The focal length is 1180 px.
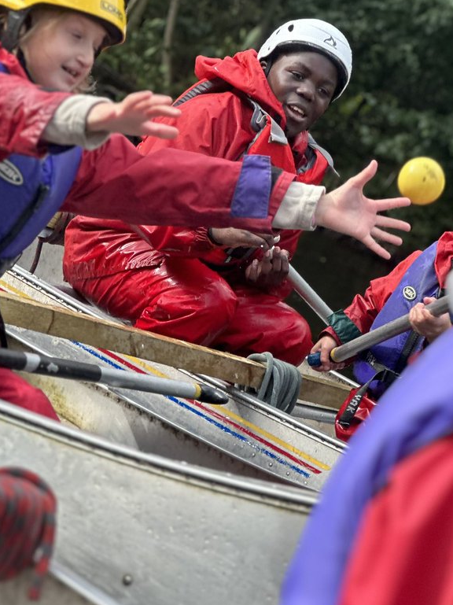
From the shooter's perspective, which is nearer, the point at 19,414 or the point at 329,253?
the point at 19,414

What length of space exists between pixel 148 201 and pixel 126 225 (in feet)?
5.95

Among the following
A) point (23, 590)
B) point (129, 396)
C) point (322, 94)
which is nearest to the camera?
point (23, 590)

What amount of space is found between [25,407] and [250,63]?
2460 millimetres

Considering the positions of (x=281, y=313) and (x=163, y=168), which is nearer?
(x=163, y=168)

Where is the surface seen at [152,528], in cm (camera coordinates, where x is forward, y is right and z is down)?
(295, -18, 55)

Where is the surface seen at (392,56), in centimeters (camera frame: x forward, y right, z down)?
(1642, 232, -345)

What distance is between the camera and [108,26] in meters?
3.25

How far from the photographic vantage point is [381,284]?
5490mm

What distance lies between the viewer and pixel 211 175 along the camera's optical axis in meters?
3.46

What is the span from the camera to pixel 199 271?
202 inches

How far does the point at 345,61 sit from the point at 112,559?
10.0 ft

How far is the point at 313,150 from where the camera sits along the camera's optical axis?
18.5 feet

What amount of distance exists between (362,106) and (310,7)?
5.67 ft

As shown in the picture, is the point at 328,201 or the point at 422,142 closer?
the point at 328,201

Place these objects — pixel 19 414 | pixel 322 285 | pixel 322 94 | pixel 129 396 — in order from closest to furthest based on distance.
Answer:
pixel 19 414, pixel 129 396, pixel 322 94, pixel 322 285

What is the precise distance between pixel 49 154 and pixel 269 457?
6.39ft

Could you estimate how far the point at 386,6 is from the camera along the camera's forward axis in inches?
625

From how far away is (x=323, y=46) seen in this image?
17.3 ft

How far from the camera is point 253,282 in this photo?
217 inches

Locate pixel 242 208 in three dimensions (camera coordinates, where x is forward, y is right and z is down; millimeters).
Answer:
(3402, 46, -272)

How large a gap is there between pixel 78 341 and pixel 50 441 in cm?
134

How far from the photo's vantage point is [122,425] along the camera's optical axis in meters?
4.52
